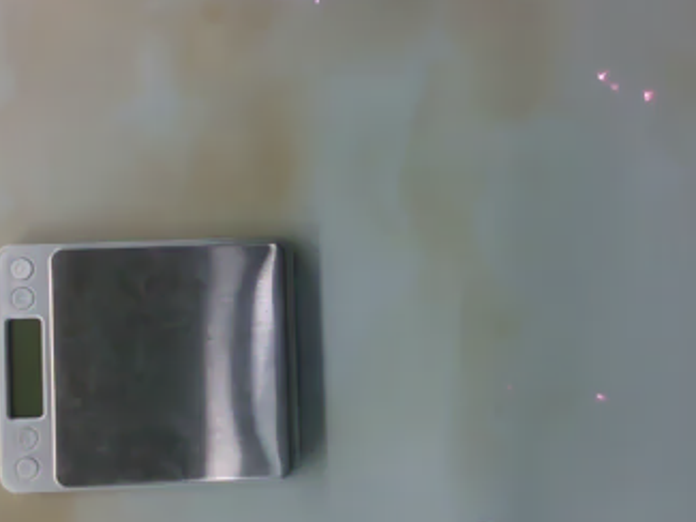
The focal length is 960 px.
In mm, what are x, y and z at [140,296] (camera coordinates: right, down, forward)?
(-88, 15, 409)

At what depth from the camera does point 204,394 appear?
16.05 inches

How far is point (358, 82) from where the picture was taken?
16.82 inches

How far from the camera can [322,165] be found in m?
0.427

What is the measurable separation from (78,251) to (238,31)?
11.9 cm

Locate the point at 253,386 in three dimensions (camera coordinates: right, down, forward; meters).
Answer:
(-0.040, 0.053, 0.408)

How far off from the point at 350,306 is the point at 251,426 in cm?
6.8

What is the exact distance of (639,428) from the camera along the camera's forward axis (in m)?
0.427

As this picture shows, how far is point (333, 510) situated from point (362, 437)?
1.36 inches

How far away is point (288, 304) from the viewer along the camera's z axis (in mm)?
413

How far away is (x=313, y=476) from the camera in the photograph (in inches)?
16.71

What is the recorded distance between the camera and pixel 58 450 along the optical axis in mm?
406

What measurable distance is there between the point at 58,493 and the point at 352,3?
0.250 meters

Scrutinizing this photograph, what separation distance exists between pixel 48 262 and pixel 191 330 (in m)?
0.068

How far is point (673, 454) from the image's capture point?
0.427m

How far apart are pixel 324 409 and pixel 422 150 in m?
0.122

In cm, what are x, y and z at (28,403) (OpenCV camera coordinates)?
(-13.6, 6.1, 41.2)

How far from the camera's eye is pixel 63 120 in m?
0.424
